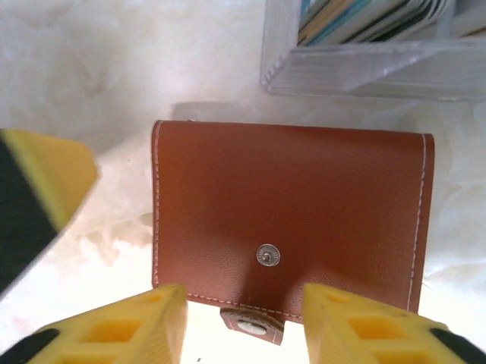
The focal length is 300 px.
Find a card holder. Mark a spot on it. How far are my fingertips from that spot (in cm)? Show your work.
Where the fingertips would meet: at (245, 297), depth ≈ 9.3 cm
Card holder: at (292, 212), depth ≈ 10.8 cm
Forward = object depth − fingertip depth = 10.8 − 9.3 = 1.5 cm
Right of the fingertips ≈ 1.7 cm
Down from the fingertips ≈ -2.5 cm
Total distance = √(forward² + right² + down²) = √(1.5² + 1.7² + (-2.5)²) = 3.4 cm
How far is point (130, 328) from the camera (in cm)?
7.1
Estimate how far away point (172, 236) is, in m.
0.124
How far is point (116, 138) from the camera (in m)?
0.147
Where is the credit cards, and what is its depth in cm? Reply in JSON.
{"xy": [364, 19], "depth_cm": 7.0}
